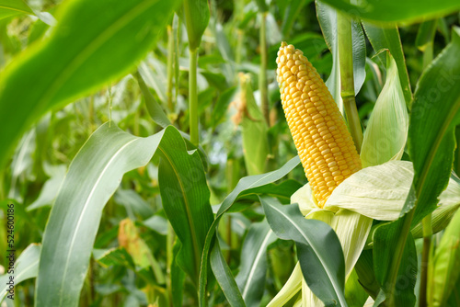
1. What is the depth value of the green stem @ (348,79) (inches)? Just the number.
23.2
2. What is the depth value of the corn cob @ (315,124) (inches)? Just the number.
22.8
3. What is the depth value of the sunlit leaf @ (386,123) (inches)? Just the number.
23.9
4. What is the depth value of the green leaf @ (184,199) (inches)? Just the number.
25.8
